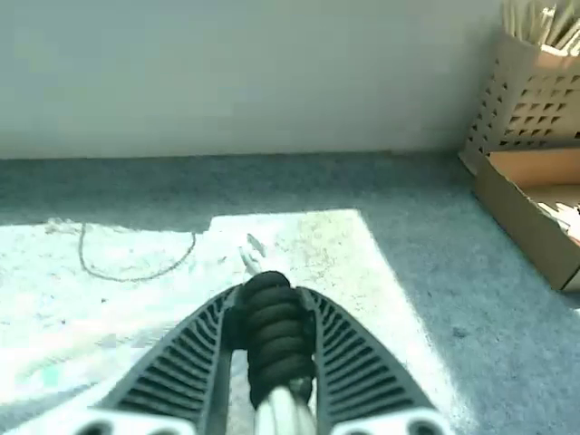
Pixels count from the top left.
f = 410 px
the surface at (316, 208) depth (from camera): 41 cm
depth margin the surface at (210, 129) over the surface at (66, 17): 10 cm
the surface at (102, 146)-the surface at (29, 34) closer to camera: The surface at (29, 34)
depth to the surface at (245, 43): 40 cm
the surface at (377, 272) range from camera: 35 cm
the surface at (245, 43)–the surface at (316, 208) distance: 18 cm
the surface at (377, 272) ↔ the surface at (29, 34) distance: 37 cm
